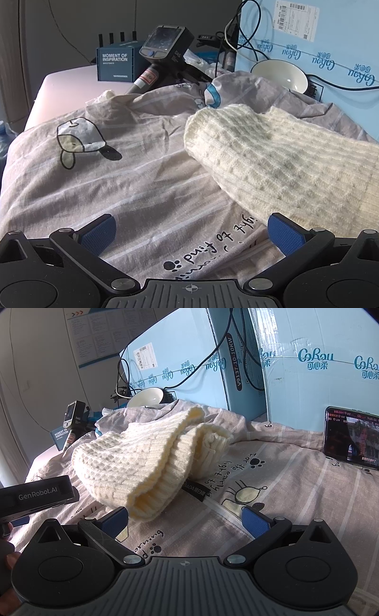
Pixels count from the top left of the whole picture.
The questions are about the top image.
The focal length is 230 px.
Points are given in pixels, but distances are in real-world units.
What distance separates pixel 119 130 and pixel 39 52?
1.543m

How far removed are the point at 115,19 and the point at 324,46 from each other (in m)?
1.603

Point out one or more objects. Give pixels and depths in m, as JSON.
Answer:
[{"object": "cream knitted sweater", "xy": [291, 159], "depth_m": 0.210}, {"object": "white bowl", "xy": [281, 74], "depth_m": 0.415}, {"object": "grey striped quilt", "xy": [116, 174], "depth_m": 0.234}, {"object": "small blue box", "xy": [116, 63], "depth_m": 0.552}]

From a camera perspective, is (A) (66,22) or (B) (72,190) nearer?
(B) (72,190)

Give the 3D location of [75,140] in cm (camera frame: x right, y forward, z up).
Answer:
(-13.7, 26.0, 1.7)

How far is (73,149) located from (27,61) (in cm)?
126.0

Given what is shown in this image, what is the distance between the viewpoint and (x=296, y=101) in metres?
0.345

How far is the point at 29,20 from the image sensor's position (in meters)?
1.125

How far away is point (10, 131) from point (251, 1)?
1.221 m

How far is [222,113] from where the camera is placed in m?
0.272

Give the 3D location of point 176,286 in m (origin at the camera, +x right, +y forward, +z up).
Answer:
(-0.004, 0.059, -0.038)

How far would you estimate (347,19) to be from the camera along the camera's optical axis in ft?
0.915

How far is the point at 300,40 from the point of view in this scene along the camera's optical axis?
15.55 inches

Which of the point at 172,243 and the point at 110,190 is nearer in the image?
the point at 172,243

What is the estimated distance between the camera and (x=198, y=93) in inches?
15.02

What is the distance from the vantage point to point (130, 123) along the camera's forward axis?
32.2cm

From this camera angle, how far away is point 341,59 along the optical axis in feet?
1.045
